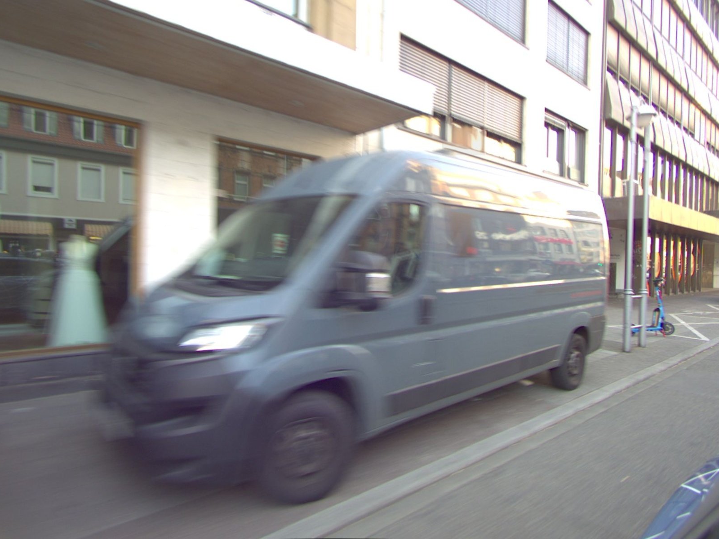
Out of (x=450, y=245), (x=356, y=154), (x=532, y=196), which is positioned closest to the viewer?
(x=450, y=245)

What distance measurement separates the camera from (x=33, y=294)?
21803mm

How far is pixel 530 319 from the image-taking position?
4.59 meters

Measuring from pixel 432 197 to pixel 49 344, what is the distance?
15.9 ft

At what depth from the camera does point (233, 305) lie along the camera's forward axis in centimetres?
266

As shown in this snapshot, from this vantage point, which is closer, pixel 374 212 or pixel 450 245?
pixel 374 212

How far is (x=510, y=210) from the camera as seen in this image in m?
4.30

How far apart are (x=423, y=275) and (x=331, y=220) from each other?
0.87 metres

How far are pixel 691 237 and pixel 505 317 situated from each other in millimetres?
26814

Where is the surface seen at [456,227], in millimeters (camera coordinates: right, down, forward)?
(807, -333, 3757)

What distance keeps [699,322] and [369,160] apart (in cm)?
1256

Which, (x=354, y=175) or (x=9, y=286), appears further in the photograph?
(x=9, y=286)

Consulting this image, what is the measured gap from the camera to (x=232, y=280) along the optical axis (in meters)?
3.12

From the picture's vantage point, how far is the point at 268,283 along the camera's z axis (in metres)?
2.89

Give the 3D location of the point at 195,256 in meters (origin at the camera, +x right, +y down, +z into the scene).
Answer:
(-1.52, -0.12, 4.07)

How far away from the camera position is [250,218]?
12.8 feet

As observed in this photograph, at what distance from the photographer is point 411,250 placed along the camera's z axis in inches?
145

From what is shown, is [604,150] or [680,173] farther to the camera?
[680,173]

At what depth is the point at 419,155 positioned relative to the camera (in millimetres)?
3520

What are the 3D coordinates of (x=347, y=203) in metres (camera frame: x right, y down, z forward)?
(-0.09, -0.45, 3.18)

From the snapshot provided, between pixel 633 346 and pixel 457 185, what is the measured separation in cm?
657

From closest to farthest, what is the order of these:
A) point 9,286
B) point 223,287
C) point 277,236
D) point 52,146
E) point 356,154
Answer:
point 223,287 < point 277,236 < point 356,154 < point 52,146 < point 9,286

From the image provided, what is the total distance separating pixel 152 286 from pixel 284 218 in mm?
1226
